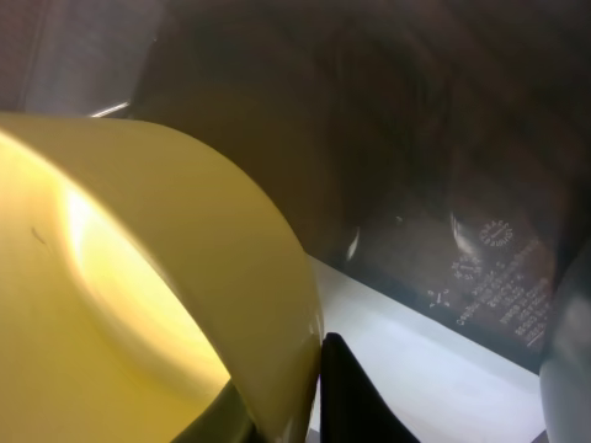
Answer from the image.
Q1. Out of point [148, 192] and point [436, 107], which one is the farther away?
A1. point [436, 107]

Q2. How far from the camera would you say point [457, 239] is? Measure in millimeters.
A2. 132

Q3. Tell me how far into the scene point [430, 149] sits, measured from the camera. Measure in millimeters.
A3. 124

Q4. Is point [145, 197] at a shallower depth than point [580, 26]? True or false?
A4. true

Q5. What distance separates point [336, 94] from the camera? Measure in millimeters.
A5. 122

